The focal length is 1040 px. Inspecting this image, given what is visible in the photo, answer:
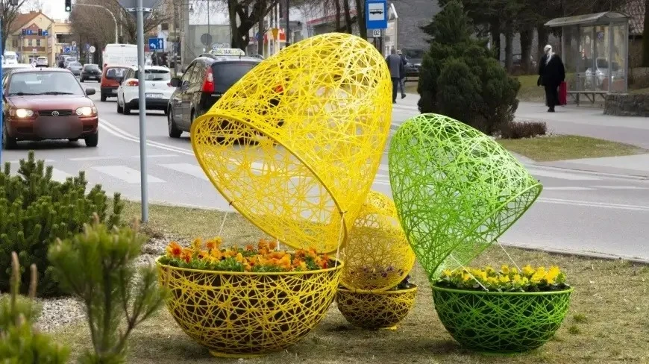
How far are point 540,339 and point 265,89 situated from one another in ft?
6.77

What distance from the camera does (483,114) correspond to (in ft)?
71.8

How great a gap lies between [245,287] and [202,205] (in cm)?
758

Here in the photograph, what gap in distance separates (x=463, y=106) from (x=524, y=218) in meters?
9.86

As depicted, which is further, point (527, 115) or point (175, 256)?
point (527, 115)

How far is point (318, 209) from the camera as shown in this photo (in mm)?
6781

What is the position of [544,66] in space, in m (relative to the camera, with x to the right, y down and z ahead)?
(6.64, -3.47, 31.20)

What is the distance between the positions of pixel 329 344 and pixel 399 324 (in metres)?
0.71

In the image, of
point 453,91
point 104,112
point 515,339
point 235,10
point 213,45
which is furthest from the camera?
point 213,45

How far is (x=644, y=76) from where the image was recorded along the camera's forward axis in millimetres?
37094

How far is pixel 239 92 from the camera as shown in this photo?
600 centimetres

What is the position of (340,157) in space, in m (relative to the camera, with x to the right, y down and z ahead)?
(0.09, -0.14, 5.80)

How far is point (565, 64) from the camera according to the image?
1383 inches

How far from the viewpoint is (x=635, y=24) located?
56500mm

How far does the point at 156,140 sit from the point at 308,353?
17.8 metres

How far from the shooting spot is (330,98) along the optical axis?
5828 mm

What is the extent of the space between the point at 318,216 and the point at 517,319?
1703 mm

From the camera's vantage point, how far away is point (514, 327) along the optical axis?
217 inches

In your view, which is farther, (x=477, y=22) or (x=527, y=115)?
(x=477, y=22)

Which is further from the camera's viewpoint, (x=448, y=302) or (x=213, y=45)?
(x=213, y=45)

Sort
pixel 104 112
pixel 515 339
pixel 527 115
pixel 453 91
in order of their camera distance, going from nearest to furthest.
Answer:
pixel 515 339 → pixel 453 91 → pixel 527 115 → pixel 104 112

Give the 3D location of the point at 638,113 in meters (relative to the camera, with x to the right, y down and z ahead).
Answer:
(8.44, -1.84, 27.86)

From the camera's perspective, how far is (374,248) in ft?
21.1
